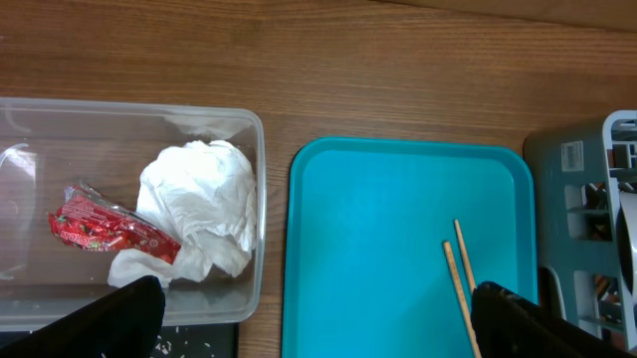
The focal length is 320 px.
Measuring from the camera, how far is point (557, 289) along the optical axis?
14.99 inches

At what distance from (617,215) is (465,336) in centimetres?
20.6

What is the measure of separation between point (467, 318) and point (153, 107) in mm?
409

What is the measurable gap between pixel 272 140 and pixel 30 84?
0.280 m

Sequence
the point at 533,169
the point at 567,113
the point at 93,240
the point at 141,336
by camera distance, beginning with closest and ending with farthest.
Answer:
the point at 141,336 → the point at 93,240 → the point at 533,169 → the point at 567,113

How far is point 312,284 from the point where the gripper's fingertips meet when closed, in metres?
0.288

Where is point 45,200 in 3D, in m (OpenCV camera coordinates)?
(-0.300, 0.022, 0.349)

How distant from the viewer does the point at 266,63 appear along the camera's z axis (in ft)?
1.313

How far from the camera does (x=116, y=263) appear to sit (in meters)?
0.324

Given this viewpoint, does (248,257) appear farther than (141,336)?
Yes

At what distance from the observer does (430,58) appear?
0.432 meters

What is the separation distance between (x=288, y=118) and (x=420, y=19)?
232mm

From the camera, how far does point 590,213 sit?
33.9 cm

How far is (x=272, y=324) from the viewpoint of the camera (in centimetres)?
36.4

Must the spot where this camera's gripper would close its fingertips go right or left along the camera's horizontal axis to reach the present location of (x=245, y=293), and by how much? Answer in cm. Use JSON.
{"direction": "left", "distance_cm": 7.8}

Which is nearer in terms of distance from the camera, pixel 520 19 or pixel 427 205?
pixel 427 205

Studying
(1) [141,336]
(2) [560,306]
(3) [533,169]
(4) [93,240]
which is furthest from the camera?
(3) [533,169]

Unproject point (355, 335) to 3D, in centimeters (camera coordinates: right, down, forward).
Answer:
(4.2, 17.8, 36.9)

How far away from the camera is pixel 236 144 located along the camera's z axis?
366 millimetres

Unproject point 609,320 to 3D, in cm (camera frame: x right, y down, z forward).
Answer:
(29.7, 14.4, 32.8)

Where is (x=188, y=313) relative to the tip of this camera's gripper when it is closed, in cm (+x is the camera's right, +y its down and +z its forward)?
(-11.0, 7.9, 17.8)

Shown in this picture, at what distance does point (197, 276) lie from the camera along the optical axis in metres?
0.343

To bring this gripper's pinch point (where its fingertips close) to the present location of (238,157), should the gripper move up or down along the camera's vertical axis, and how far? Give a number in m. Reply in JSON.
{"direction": "up", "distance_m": 0.059}

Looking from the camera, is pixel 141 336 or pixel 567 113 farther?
pixel 567 113

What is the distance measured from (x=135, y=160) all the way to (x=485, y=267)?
436 millimetres

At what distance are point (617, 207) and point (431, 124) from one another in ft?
0.680

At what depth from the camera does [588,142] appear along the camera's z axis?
34.5cm
